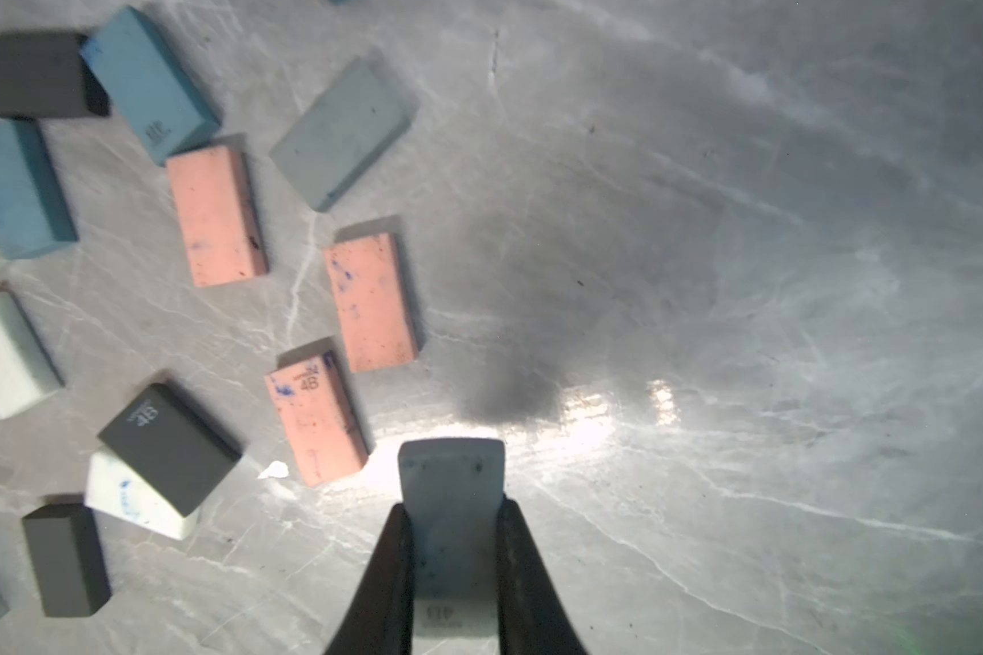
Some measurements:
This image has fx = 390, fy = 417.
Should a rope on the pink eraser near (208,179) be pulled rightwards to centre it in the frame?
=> yes
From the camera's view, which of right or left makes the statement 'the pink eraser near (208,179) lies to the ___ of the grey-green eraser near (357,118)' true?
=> left
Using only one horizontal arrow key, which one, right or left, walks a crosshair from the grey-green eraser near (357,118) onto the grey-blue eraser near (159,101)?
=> left
